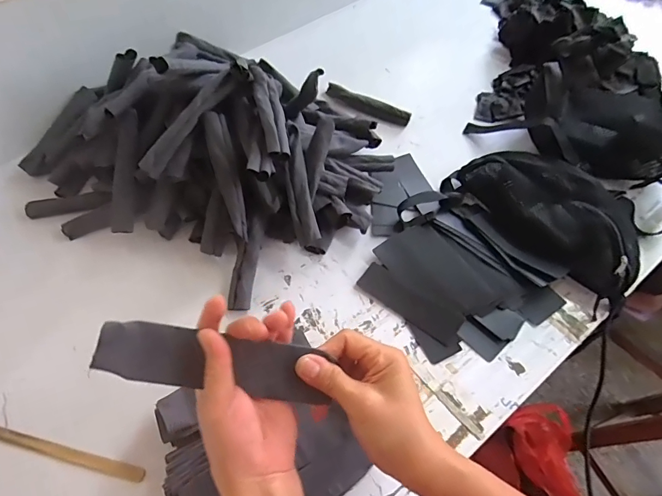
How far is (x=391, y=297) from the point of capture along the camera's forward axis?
60.4 cm

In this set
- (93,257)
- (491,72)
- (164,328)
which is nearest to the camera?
(164,328)

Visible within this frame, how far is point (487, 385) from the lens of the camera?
544 mm

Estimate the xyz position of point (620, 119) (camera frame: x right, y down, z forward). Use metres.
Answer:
(0.473, -0.211, 0.724)

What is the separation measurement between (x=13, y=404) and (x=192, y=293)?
260 mm

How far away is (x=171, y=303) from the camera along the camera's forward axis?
602mm

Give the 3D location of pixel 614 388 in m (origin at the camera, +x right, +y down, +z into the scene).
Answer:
(0.843, 0.422, 1.315)

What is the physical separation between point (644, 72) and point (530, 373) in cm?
59.2

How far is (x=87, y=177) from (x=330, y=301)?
493 mm

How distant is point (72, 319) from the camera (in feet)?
1.922

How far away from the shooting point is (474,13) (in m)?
1.044

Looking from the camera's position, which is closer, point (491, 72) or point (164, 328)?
point (164, 328)

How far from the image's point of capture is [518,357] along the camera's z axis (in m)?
0.565

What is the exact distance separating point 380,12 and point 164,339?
41.21 inches

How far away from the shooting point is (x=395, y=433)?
0.312 m

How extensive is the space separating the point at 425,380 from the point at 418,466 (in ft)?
0.800

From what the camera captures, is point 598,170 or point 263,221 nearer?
point 263,221

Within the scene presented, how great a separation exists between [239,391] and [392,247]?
37.4cm

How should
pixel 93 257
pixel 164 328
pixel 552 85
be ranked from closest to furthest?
pixel 164 328 → pixel 93 257 → pixel 552 85

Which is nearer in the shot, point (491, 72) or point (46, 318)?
point (46, 318)

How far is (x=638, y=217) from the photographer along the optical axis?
2.309 feet

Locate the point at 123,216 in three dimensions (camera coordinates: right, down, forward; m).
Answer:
(-0.323, -0.049, 0.635)

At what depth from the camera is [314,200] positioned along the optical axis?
632 mm
